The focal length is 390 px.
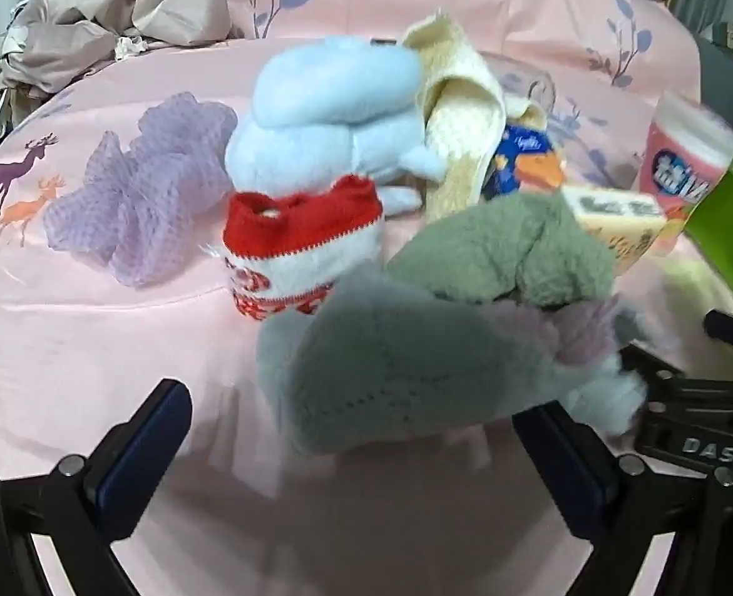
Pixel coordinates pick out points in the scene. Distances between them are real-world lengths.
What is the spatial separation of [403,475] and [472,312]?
6.6 cm

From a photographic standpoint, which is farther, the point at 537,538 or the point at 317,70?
the point at 317,70

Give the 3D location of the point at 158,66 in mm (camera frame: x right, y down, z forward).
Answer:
(-240, -264, 334)

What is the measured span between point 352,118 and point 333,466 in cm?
13.6

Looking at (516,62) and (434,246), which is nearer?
(434,246)

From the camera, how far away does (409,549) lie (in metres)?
0.108

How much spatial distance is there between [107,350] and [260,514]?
0.096 meters

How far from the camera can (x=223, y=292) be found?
167mm

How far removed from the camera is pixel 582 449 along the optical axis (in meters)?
0.074

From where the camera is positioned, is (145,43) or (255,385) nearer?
(255,385)

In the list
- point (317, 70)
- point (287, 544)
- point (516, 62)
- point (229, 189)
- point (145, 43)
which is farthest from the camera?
point (145, 43)

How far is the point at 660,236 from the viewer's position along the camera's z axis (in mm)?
206

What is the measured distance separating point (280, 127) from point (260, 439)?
0.402ft

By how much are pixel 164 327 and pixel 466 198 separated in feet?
0.511

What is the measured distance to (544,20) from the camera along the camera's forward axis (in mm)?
441

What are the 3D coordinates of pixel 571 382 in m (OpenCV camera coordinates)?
(0.055, 0.023, 0.091)

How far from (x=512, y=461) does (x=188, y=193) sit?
183 millimetres

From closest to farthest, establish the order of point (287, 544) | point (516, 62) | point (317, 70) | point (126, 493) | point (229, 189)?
1. point (126, 493)
2. point (287, 544)
3. point (317, 70)
4. point (229, 189)
5. point (516, 62)

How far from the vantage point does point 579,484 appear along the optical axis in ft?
0.222

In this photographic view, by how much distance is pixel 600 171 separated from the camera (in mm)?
274

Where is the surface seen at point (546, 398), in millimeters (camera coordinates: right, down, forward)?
(47, 27, 91)

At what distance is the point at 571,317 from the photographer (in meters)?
0.102

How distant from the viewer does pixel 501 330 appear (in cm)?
9.5
